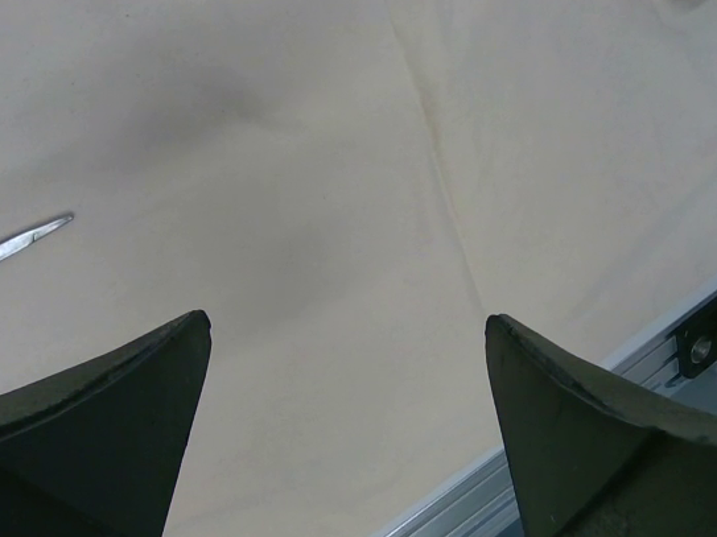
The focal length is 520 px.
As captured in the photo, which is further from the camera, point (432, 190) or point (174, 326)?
point (432, 190)

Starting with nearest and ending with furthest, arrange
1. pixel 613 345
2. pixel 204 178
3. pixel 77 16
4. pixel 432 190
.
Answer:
pixel 77 16 → pixel 204 178 → pixel 432 190 → pixel 613 345

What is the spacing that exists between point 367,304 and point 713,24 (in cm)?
34.8

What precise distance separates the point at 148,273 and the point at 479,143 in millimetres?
218

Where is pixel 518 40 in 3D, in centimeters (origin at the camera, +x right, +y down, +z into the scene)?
(10.2, -14.6, 32.6)

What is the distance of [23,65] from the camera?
22.8 centimetres

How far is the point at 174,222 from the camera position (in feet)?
0.901

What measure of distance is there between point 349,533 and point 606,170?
0.340m

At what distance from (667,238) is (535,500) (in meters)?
0.421

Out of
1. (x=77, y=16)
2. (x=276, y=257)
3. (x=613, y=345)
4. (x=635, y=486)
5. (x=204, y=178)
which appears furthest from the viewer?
(x=613, y=345)

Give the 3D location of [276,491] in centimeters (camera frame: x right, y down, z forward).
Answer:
(-5.6, 15.2, 35.5)

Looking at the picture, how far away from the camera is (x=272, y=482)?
1.153ft

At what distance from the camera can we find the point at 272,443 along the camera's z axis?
34.2 cm

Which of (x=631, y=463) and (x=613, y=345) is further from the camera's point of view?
(x=613, y=345)

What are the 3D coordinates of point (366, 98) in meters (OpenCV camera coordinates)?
(0.005, -0.098, 0.297)

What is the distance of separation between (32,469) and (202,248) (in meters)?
0.220

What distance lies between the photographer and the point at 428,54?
0.998ft

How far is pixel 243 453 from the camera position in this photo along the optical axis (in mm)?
335

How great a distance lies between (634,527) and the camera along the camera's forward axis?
67 millimetres

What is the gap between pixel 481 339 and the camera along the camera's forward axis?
1.282 feet

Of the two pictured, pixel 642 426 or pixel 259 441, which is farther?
pixel 259 441

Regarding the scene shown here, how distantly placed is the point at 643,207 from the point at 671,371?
201 mm

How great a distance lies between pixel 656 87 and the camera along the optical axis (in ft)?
1.273
